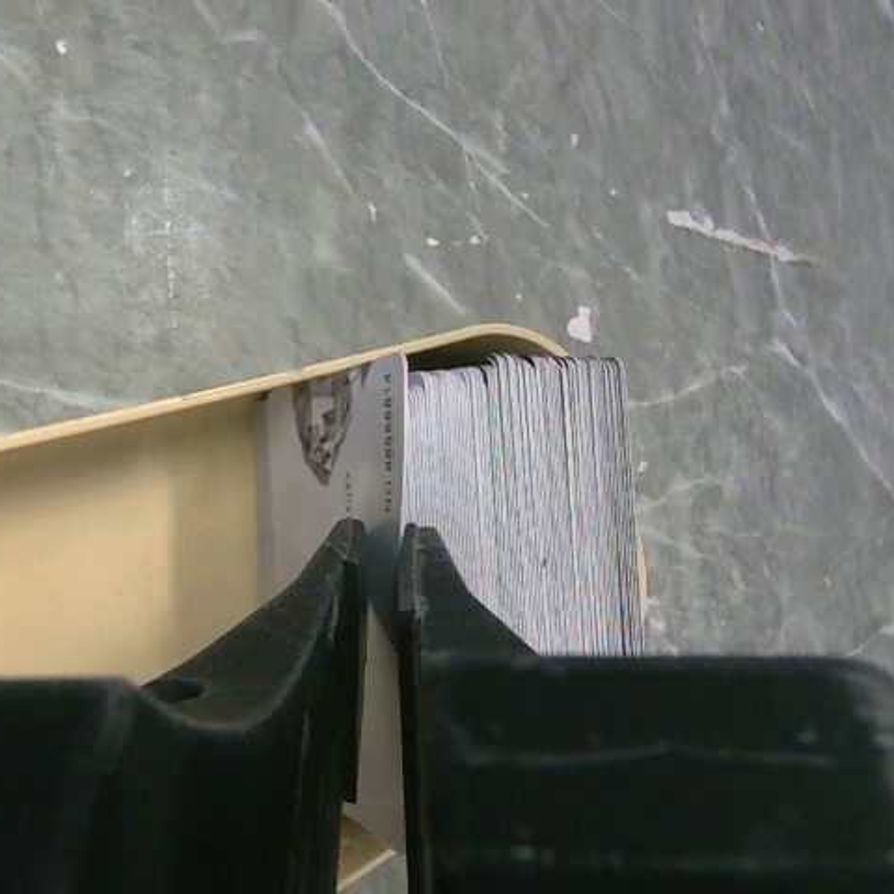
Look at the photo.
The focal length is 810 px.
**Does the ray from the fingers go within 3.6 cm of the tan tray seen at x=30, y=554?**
No

